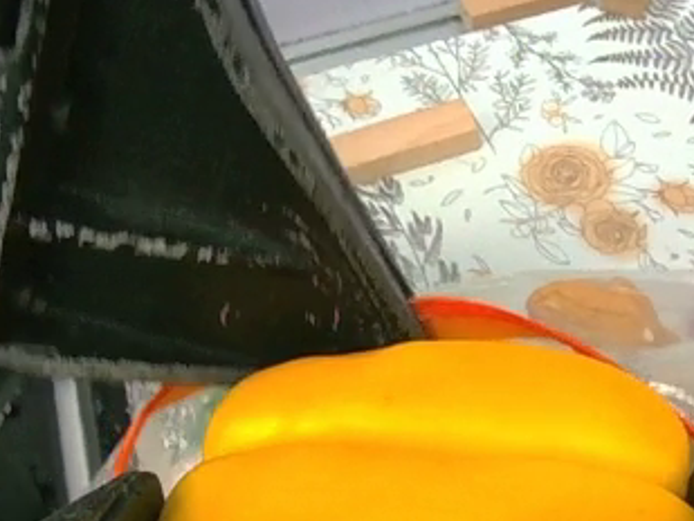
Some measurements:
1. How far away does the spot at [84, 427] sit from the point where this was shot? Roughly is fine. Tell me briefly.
Depth: 42 cm.
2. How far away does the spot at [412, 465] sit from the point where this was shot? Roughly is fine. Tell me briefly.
Depth: 13 cm.
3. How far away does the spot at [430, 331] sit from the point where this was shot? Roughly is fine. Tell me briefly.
Depth: 18 cm.
